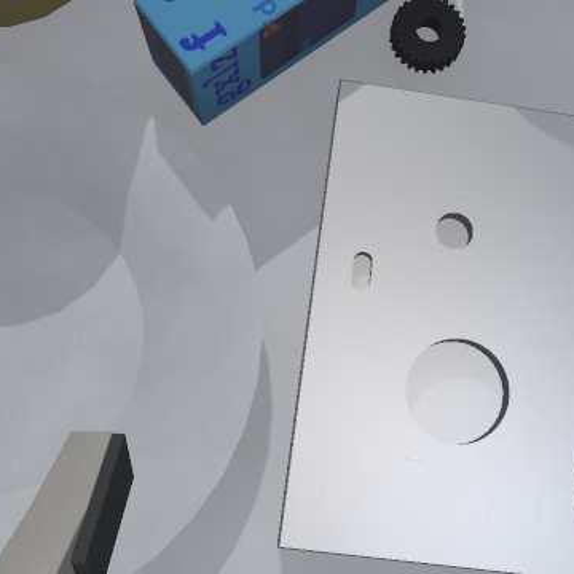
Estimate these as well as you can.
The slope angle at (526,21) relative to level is 0°.
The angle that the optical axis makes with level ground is 80°.
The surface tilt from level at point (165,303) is 26°.
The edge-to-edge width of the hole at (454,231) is 1 centimeter.
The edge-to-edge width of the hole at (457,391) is 3 centimeters.
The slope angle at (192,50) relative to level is 0°.
